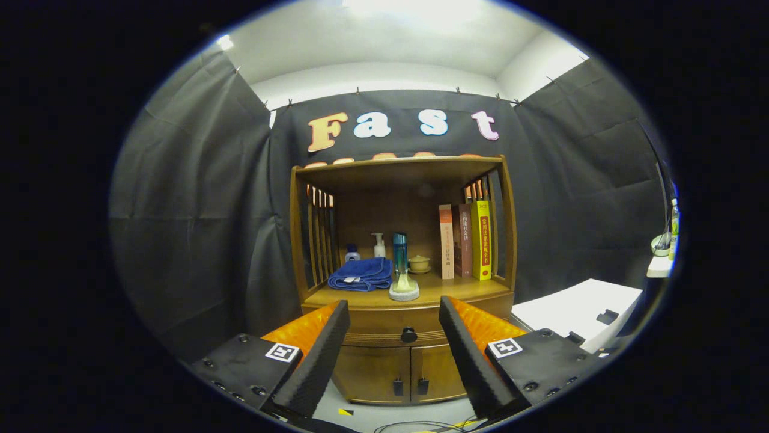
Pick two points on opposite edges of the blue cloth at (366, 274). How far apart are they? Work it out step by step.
Physical size: about 21.8 cm
Opposite edges: (328, 279), (391, 272)
Apparent size = sqrt((391 - 328)^2 + (279 - 272)^2) = 63 px
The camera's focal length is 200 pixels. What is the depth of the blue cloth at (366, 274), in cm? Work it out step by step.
Distance from the camera = focal length * physical size / apparent size = 200 * 21.8 / 63 = 69.2 cm
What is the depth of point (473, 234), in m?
0.673
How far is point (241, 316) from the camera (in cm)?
82.1
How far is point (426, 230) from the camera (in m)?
0.901
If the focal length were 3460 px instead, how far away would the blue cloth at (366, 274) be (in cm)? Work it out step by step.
Distance from the camera = focal length * physical size / apparent size = 3460 * 21.8 / 63 = 1197.3 cm
